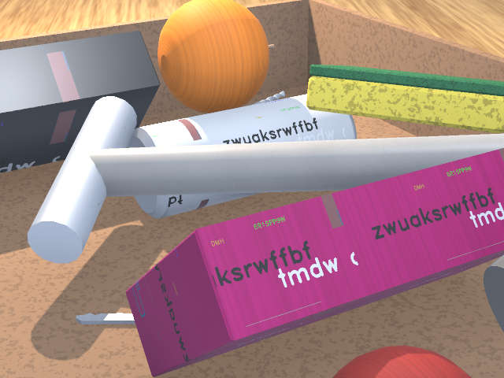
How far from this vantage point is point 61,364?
364 millimetres

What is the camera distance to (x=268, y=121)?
0.494m

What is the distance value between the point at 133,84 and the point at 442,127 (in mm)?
212

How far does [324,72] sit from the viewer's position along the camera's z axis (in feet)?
1.485

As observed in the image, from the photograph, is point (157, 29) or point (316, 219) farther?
point (157, 29)

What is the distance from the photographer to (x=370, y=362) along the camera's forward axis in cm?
26.7

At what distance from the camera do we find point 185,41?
1.590 ft

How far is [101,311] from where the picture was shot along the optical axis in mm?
401

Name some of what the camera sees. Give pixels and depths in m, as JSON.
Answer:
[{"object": "box", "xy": [317, 259], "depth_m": 0.292}]

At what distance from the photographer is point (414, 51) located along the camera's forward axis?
58.5 cm

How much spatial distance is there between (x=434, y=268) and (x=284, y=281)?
0.198 feet

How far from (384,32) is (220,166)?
24.3cm

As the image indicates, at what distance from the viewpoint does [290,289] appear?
0.284 m

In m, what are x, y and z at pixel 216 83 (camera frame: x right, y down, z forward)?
(-0.020, -0.061, 0.487)

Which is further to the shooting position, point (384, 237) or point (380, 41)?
point (380, 41)

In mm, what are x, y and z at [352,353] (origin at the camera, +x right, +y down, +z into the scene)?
(44, 71, 368)

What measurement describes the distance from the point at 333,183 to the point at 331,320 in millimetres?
67

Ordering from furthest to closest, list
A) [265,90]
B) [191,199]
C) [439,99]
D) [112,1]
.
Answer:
1. [112,1]
2. [265,90]
3. [191,199]
4. [439,99]
